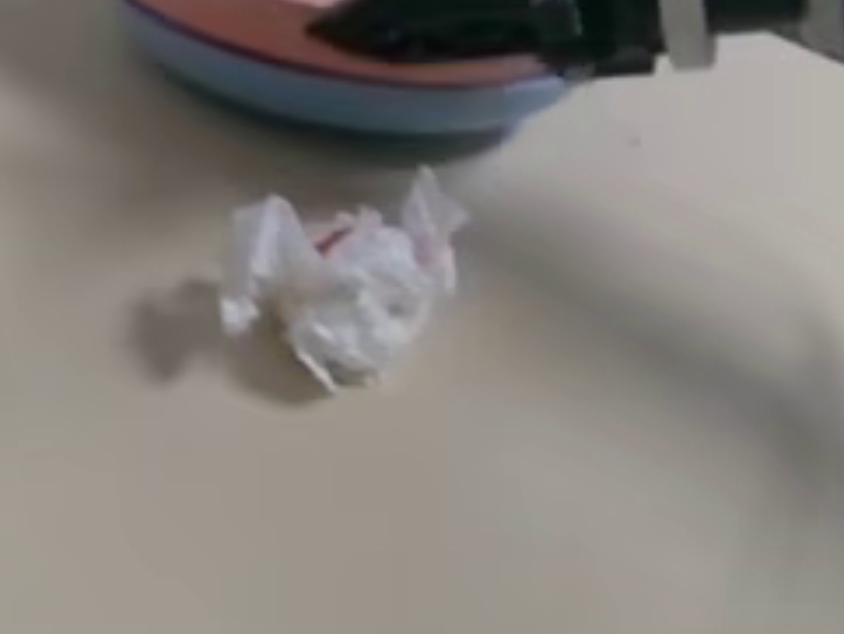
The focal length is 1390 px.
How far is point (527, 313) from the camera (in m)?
0.403
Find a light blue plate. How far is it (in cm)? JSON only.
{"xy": [295, 96], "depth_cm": 45.9}
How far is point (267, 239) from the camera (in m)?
0.349
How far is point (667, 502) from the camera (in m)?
0.338
